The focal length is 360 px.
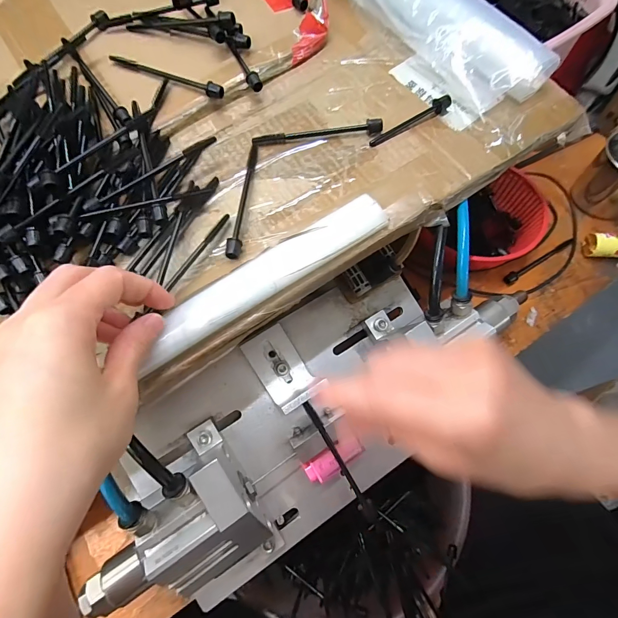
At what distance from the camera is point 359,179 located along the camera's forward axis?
0.260m

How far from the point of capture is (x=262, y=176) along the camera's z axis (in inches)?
10.44

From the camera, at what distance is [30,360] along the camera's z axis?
13.4 cm

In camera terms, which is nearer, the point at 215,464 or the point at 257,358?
the point at 215,464

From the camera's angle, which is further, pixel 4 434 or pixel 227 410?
pixel 227 410

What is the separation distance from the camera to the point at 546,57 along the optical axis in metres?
0.268

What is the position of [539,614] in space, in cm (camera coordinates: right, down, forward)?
(24.5, 32.3, 37.7)

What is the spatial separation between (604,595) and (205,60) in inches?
24.17

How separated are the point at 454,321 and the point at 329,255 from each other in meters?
0.115

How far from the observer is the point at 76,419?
0.135m

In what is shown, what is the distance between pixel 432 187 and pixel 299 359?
0.167m

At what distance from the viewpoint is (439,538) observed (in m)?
0.430

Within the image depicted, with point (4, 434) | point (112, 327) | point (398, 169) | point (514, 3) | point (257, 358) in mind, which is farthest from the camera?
point (514, 3)

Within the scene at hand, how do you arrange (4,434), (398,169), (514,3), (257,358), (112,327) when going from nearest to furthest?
(4,434)
(112,327)
(398,169)
(257,358)
(514,3)

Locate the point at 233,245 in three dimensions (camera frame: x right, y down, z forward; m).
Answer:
(-0.049, -0.041, 0.231)

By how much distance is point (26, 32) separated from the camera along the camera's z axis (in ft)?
1.008

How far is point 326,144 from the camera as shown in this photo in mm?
273

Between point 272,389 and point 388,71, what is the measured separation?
284 mm

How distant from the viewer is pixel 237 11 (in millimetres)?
305

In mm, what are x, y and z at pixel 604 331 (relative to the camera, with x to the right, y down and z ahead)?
(1025, 79, 1233)

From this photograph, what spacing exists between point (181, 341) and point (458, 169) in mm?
228

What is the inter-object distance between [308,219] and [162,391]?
14.7 centimetres

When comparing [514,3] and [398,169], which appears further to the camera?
[514,3]
